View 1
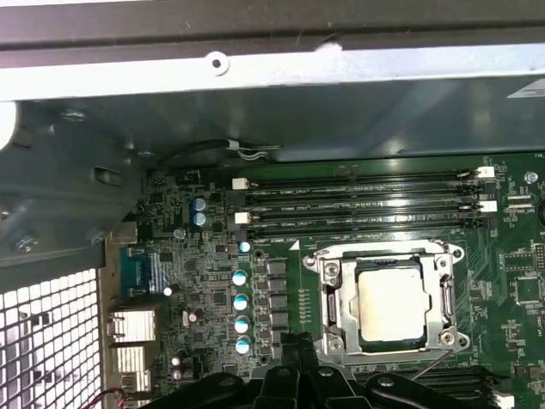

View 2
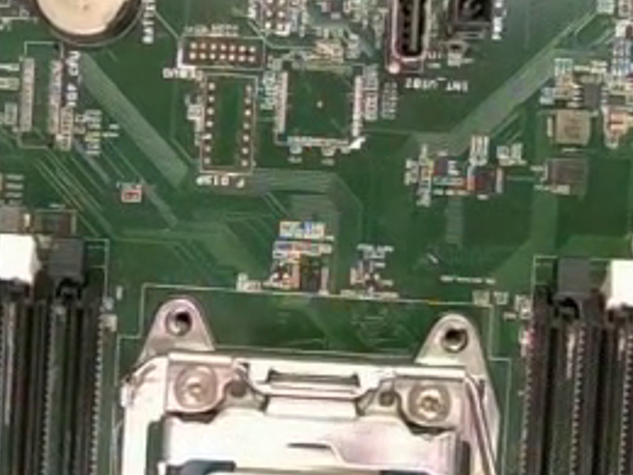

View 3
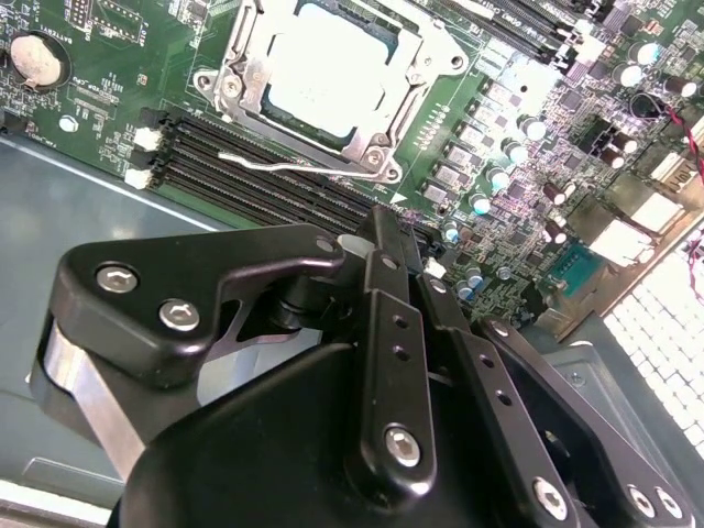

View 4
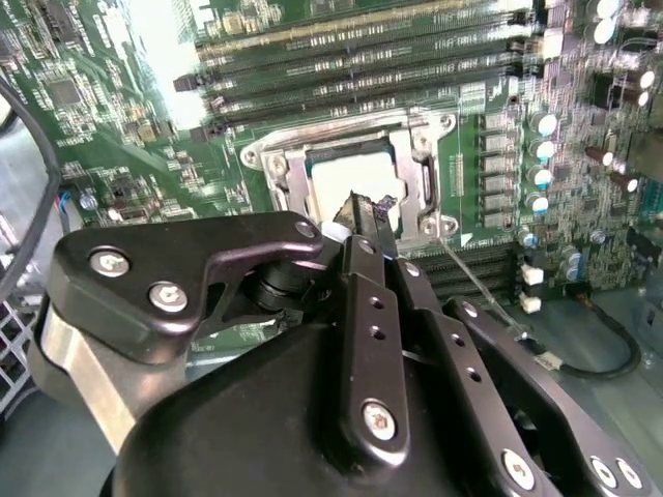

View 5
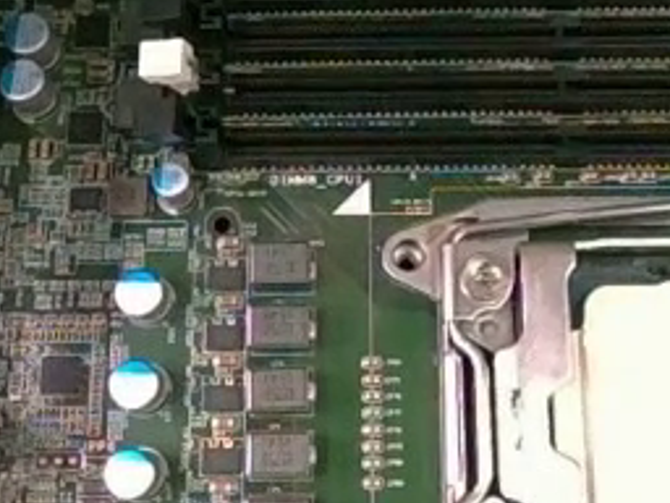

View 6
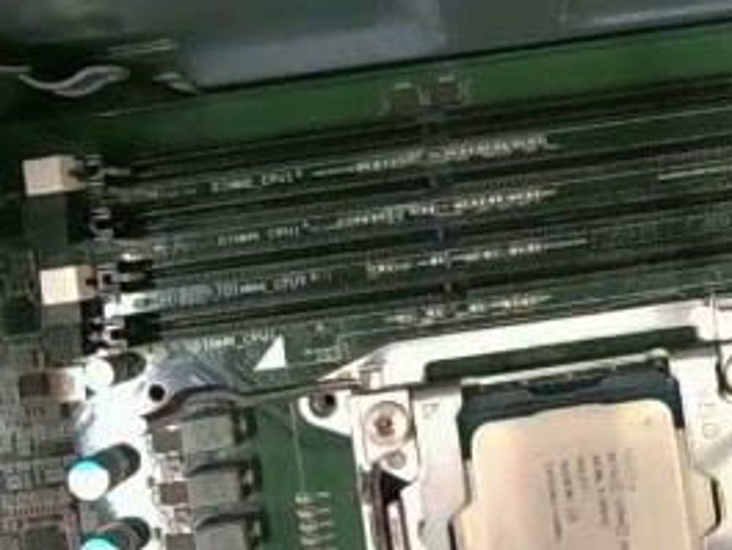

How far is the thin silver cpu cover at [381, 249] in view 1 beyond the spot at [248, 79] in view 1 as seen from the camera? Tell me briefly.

Estimated 5.7 in.

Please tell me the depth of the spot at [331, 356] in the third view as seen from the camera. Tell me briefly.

Roughly 3.3 in.

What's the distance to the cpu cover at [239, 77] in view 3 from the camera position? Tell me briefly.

About 7.2 in from the camera.

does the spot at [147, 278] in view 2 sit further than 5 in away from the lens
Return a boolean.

true

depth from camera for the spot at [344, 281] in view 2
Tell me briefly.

I'd estimate 7.8 in.

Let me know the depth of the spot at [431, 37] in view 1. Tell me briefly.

Close to 2.7 in.

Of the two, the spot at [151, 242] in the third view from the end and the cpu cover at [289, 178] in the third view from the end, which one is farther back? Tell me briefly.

It would be the cpu cover at [289, 178] in the third view from the end.

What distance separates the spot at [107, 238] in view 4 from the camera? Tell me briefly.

It's 3.0 in away.

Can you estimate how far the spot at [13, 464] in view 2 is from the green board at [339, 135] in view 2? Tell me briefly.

Around 3.7 in, point to point.

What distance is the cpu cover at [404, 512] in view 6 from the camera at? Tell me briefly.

Somewhere near 8.3 in.

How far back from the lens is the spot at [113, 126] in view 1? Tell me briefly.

Estimated at 5.0 in.

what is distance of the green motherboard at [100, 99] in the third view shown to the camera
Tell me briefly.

Estimated at 7.7 in.

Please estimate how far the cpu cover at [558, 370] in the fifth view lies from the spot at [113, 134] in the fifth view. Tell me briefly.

approx 3.4 in

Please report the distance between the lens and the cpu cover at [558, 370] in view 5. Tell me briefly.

That's 6.6 in.

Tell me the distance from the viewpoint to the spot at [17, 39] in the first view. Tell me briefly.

It's about 2.7 in away.

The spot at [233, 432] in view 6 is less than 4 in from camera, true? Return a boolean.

false

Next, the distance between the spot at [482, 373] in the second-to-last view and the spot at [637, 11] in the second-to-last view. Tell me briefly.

It's about 2.8 in.

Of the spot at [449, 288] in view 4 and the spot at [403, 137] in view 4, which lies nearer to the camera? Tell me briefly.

It looks like the spot at [403, 137] in view 4 is nearer.

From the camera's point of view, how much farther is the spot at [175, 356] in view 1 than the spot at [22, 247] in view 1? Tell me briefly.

4.0 in more distance.

